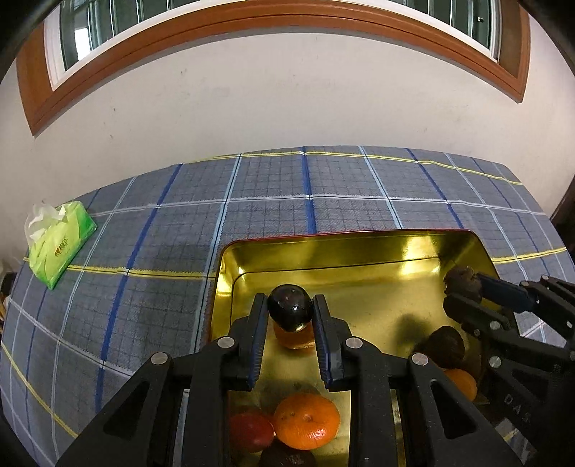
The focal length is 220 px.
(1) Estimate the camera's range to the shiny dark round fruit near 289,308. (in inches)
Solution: About 4.3 in.
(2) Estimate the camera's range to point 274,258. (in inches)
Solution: About 7.2 in.
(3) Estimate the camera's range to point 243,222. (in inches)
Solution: About 9.6 in.
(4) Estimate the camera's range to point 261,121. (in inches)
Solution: About 16.5 in.
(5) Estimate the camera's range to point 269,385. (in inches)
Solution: About 5.5 in.
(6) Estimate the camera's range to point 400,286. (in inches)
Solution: About 7.3 in.
